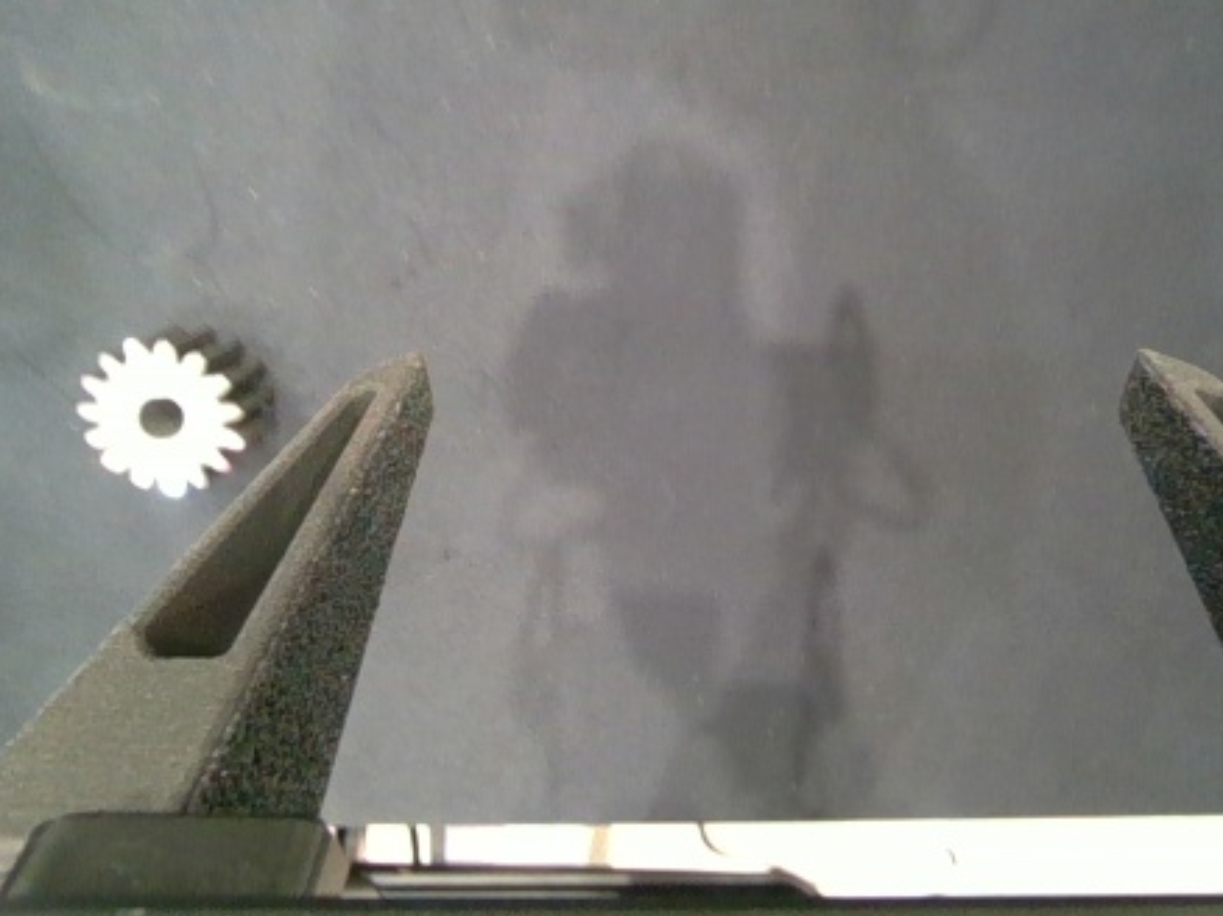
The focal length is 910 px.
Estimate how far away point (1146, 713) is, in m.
0.382
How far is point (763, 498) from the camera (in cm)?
34.3
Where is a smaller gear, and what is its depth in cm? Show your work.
Position in the image: (174, 409)
Opposite edges: (108, 469), (237, 340)
Size in the image = sqrt((237 - 108)**2 + (469 - 340)**2) = 182 px
Physical size ~ 5.7 cm
Distance from the camera = focal length * physical size / size in the image = 910 * 5.7 / 182 = 28.5 cm
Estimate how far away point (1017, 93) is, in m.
0.309
